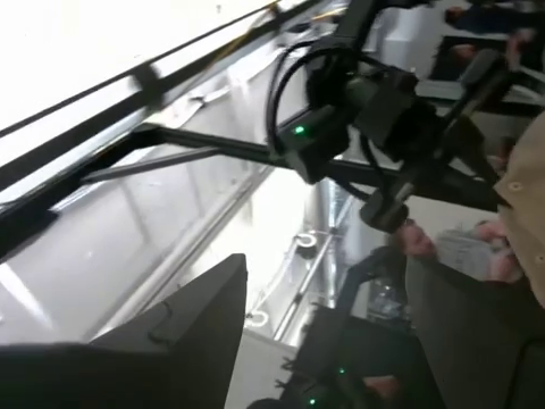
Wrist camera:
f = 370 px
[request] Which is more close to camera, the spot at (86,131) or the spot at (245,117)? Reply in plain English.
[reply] The nearer one is the spot at (86,131).
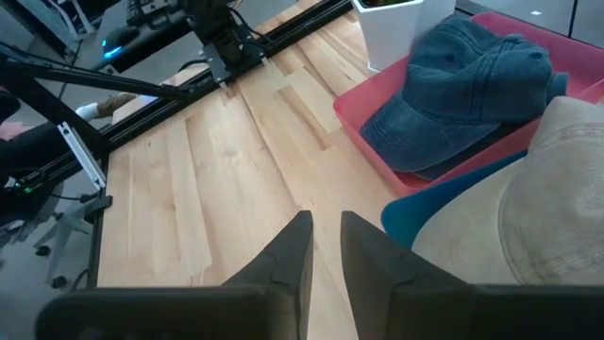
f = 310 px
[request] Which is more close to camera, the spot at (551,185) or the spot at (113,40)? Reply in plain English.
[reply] The nearer one is the spot at (551,185).
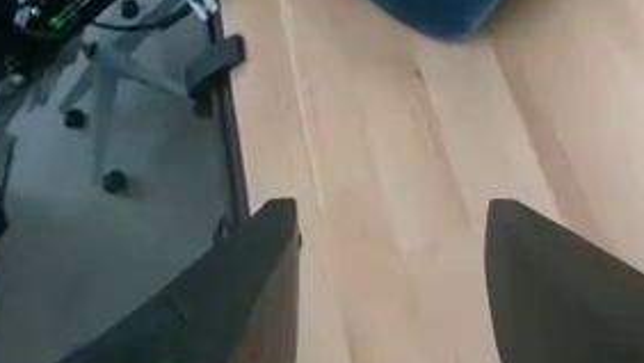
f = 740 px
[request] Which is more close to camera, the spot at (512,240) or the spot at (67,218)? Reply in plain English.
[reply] The nearer one is the spot at (512,240).
